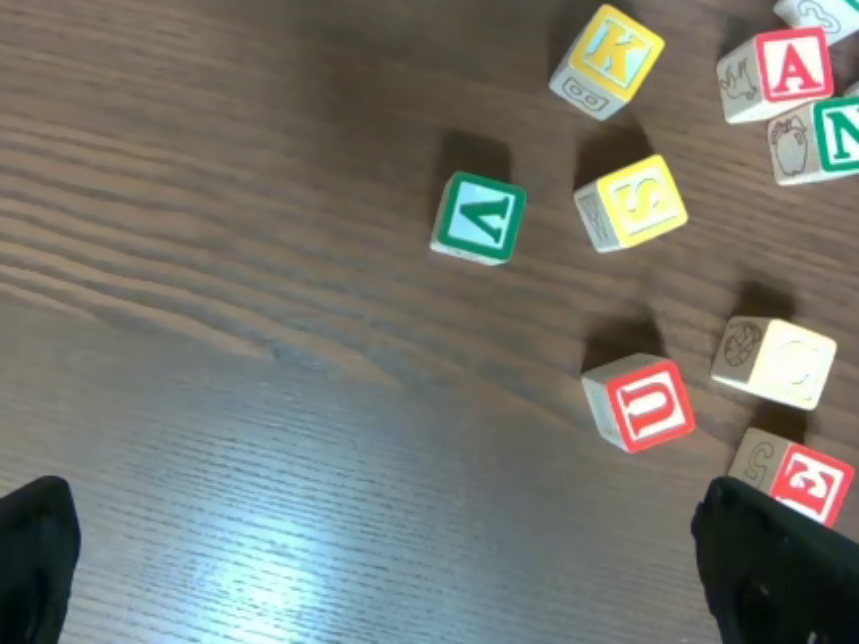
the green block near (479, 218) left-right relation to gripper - right
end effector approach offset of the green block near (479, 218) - 17 cm
